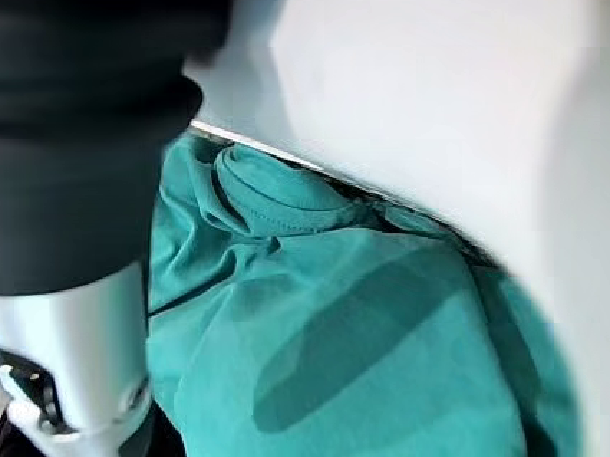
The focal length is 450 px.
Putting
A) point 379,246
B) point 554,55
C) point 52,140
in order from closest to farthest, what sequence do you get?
point 52,140
point 554,55
point 379,246

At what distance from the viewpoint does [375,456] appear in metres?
0.097

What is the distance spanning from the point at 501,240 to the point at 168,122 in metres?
0.059

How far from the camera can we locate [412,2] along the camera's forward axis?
87 millimetres

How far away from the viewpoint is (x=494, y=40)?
0.293 ft

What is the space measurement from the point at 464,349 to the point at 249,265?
0.069 m

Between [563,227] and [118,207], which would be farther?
[563,227]

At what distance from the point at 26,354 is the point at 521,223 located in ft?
0.297

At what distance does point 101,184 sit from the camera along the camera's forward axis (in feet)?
0.223

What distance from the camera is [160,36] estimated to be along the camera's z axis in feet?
0.199

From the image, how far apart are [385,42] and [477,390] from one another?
0.072 meters

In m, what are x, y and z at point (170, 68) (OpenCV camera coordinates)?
(-0.019, -0.023, 0.065)

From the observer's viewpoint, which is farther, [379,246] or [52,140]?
[379,246]

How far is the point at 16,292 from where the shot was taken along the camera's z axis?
7.9 cm

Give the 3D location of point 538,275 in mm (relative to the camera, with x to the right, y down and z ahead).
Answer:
(47, 9, 92)

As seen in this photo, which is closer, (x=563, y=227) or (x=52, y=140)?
(x=52, y=140)

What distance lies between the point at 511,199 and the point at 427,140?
1.7 centimetres

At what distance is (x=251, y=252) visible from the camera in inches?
5.67

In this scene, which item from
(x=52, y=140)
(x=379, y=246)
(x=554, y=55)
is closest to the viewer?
(x=52, y=140)

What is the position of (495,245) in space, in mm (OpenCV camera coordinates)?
(34, 3, 81)

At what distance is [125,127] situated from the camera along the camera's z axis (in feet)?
0.208

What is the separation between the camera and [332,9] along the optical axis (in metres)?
0.078
